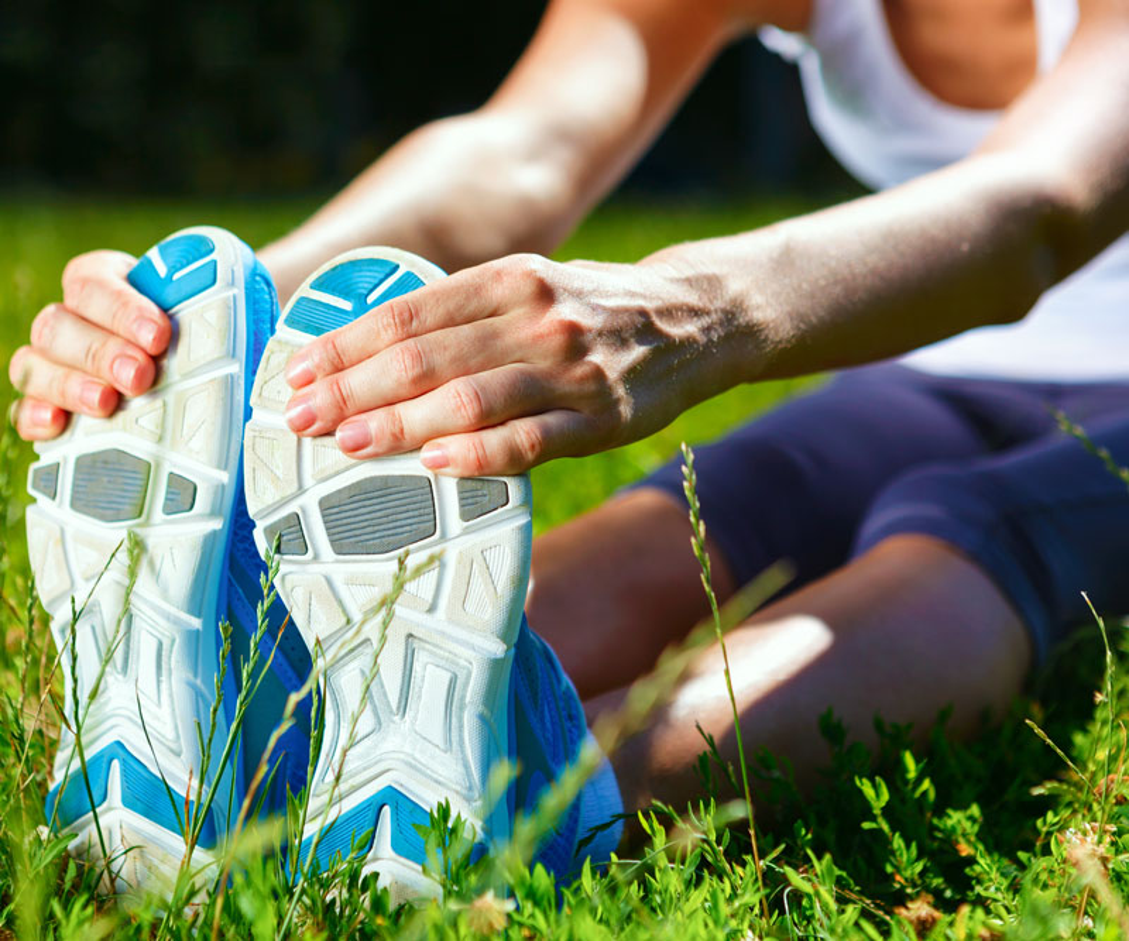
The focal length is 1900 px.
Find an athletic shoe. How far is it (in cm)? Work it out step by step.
Location: (174, 572)
Endpoints: (117, 888), (191, 233)
Span in pixels = sqrt((191 - 117)**2 + (888 - 233)**2) = 659 px
True span ~ 26.0 cm
Depth = focal length * true span / span in pixels = 1900 * 26.0 / 659 = 75.0 cm
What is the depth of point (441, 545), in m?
0.705
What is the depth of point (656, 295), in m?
0.744
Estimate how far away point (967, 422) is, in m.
1.112
